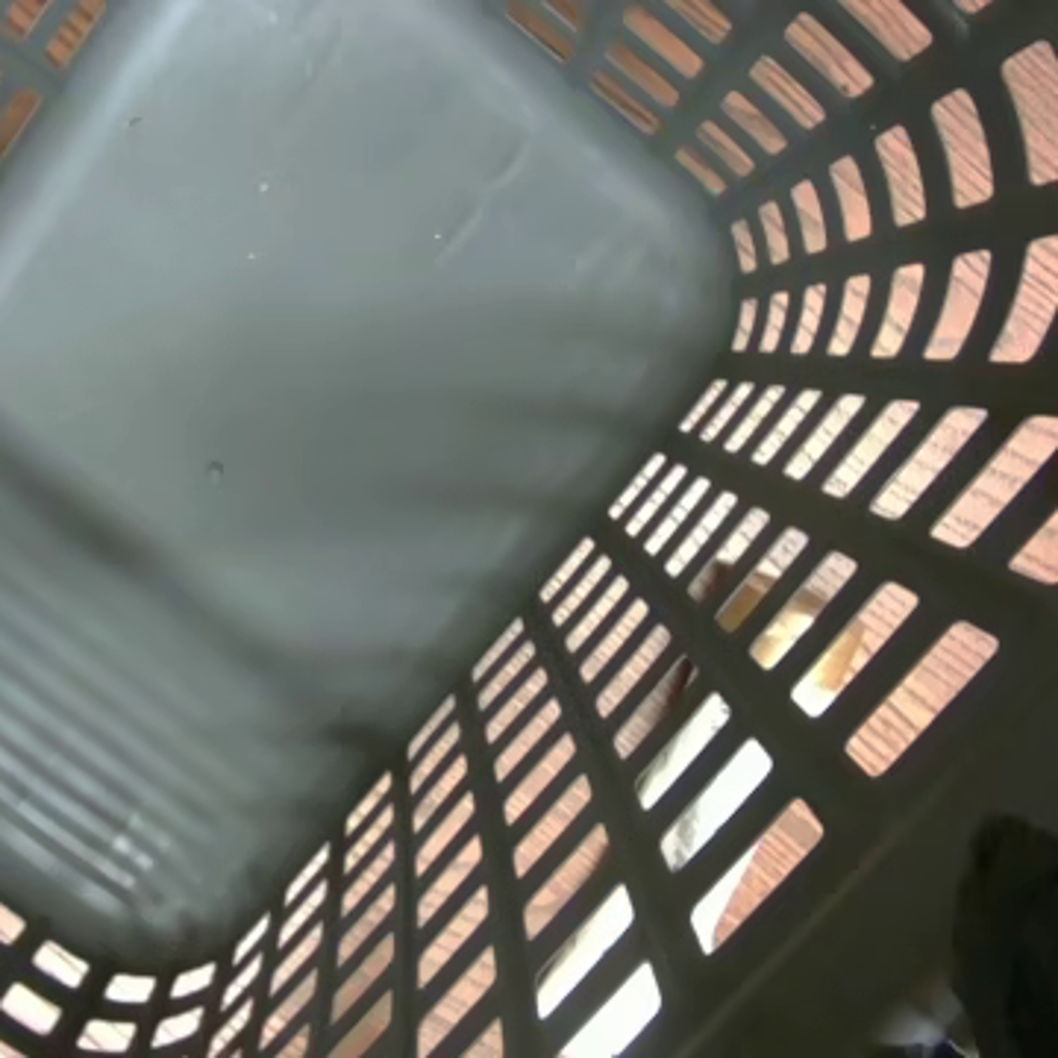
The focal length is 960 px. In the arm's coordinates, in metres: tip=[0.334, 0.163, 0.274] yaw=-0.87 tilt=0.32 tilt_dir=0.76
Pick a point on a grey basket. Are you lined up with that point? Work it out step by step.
Grey basket: at (959, 577)
Where the gripper would land: (450, 525)
Offset right in the picture: about 0.081 m
Offset up in the picture: about 0.020 m, ignoring height (the point only appears below the landing spot because of the viewpoint)
Picture right, in the arm's axes = (cos(yaw), sin(yaw)) = (cos(-0.87), sin(-0.87)) = (0.645, -0.764)
Picture up, in the arm's axes = (-sin(yaw), cos(yaw)) = (0.764, 0.645)
Move = offset right * picture right + offset up * picture up = 0.081 * (0.645, -0.764) + 0.020 * (0.764, 0.645) = (0.068, -0.049) m
Target = tip + move = (0.334, 0.163) + (0.068, -0.049) = (0.402, 0.114) m
Length of the move = sqrt(0.068^2 + (-0.049)^2) = 0.084 m
Lined up (within 0.02 m)? 0.084 >= 0.02, so no
